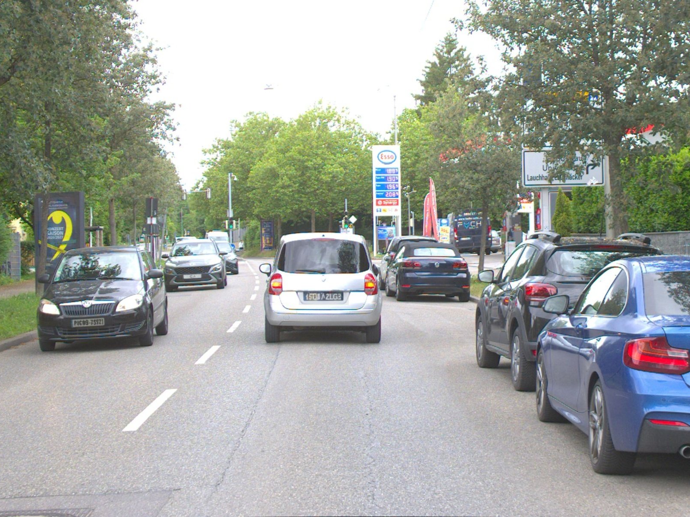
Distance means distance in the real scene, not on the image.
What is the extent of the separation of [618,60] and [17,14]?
33.3 ft

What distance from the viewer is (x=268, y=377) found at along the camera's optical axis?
1589 cm

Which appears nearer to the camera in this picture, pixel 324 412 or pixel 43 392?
pixel 324 412

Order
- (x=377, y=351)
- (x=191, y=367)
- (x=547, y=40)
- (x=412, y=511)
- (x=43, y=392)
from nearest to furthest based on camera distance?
(x=412, y=511)
(x=43, y=392)
(x=191, y=367)
(x=377, y=351)
(x=547, y=40)

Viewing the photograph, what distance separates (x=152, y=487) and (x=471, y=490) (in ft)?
6.41

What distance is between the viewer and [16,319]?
85.7ft

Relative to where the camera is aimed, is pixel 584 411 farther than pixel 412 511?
Yes

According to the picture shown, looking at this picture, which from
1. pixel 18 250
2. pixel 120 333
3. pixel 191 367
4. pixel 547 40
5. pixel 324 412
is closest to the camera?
pixel 324 412

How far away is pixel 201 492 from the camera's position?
8.93 m

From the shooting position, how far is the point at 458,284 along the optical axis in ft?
113

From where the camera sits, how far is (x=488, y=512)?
8.25 m

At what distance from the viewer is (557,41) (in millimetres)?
23738

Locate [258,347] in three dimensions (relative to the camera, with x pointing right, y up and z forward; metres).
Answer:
(-1.18, -1.21, 20.17)

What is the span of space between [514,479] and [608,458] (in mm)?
637

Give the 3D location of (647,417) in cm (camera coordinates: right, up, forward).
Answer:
(178, -93, 870)

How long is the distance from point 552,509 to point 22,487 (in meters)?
3.39

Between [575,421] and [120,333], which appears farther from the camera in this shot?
[120,333]

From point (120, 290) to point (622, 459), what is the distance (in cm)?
1353

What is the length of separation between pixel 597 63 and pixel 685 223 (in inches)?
485

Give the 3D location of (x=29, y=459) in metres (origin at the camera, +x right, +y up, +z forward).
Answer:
(-2.25, -1.43, 10.57)

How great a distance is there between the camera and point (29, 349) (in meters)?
22.0

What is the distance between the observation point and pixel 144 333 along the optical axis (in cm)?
2149

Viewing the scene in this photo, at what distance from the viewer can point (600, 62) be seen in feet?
70.6
